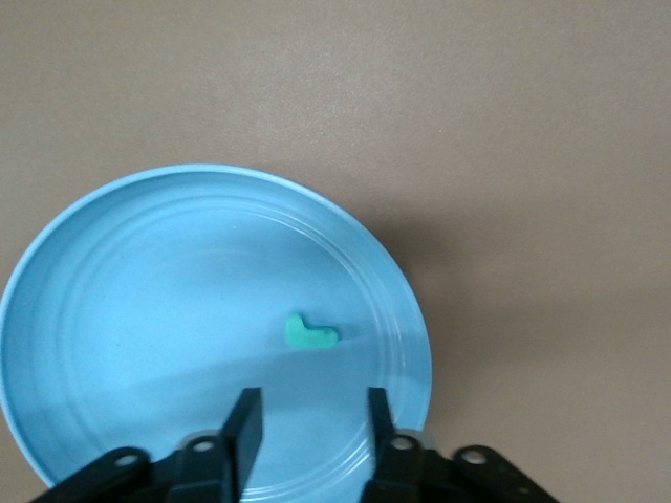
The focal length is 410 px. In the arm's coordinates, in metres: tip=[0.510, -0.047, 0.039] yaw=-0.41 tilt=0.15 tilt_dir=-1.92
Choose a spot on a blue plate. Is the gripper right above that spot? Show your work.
Blue plate: pixel (126, 314)
Going straight down, the gripper lands at: (317, 361)
Error right in the picture ≈ -0.094 m
Error up in the picture ≈ 0.026 m
Picture right, in the arm's axes = (cos(yaw), sin(yaw)) = (cos(-0.41), sin(-0.41)) = (0.917, -0.399)
Picture up, in the arm's axes = (-sin(yaw), cos(yaw)) = (0.399, 0.917)
Move = error right × picture right + error up × picture up = -0.094 × (0.917, -0.399) + 0.026 × (0.399, 0.917) = (-0.076, 0.061) m
Target = tip + move = (0.510, -0.047) + (-0.076, 0.061) = (0.434, 0.014) m
Distance to move = √((-0.076)² + 0.061²) = 0.097 m
Lined up (within 0.02 m)? 0.097 ≥ 0.02, so no
